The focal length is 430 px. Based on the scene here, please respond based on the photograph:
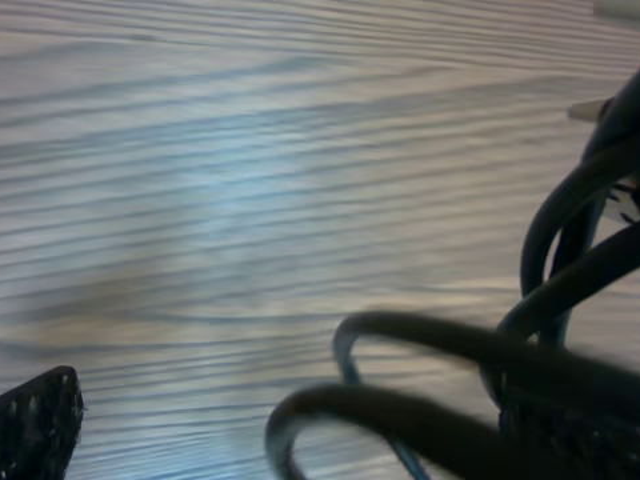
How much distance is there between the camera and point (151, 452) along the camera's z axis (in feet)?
0.611

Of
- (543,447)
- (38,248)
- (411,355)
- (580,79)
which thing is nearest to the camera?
(543,447)

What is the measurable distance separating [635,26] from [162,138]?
311 millimetres

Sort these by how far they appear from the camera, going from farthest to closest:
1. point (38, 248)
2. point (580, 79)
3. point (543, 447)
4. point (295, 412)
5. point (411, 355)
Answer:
point (580, 79)
point (411, 355)
point (295, 412)
point (38, 248)
point (543, 447)

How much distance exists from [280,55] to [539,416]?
189mm

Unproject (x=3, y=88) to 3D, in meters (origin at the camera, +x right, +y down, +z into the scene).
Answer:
(-0.132, -0.063, 0.172)

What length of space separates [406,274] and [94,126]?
0.544ft

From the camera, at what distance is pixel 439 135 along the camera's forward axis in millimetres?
241

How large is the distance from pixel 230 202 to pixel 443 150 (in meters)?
0.121

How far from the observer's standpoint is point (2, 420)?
6.8cm

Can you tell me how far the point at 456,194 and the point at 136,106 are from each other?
6.68 inches

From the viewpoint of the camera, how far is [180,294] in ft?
0.632

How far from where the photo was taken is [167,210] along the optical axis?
0.192 meters

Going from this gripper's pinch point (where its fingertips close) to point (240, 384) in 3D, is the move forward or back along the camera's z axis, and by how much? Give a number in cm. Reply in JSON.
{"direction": "forward", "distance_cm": 10.6}

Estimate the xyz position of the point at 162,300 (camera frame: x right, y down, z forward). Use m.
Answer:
(-0.071, 0.027, 0.190)

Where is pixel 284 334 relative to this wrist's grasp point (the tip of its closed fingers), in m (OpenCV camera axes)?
(-0.011, 0.011, 0.113)

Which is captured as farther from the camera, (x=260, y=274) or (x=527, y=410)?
(x=260, y=274)

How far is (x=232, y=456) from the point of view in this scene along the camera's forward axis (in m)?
0.198

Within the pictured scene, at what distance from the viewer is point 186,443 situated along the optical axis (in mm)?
191

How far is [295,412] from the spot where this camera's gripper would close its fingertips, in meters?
0.124

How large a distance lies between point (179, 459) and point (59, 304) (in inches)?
3.40

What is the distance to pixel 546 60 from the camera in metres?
0.268

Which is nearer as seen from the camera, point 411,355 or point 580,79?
point 411,355

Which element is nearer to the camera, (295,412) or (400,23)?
(295,412)

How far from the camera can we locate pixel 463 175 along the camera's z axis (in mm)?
245

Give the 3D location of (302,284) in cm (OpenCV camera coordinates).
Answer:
(-0.9, 2.2, 21.2)

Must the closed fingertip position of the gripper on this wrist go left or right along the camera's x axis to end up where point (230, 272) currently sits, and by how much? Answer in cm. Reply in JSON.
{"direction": "left", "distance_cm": 3.6}
